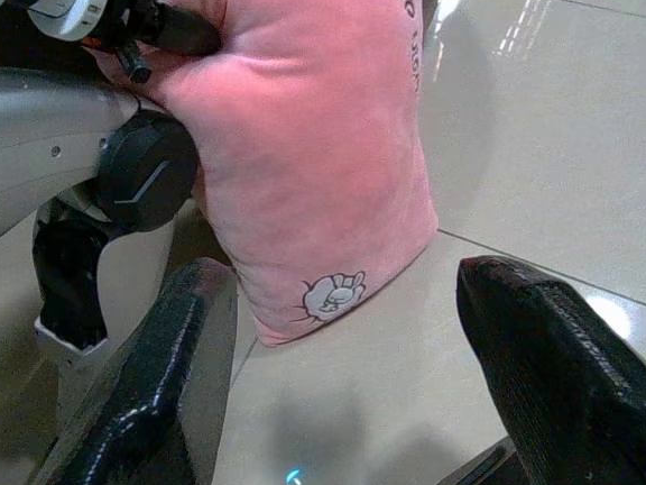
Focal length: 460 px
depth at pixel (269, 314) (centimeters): 48.6
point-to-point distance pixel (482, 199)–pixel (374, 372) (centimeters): 27.9
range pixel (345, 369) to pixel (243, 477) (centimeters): 15.1
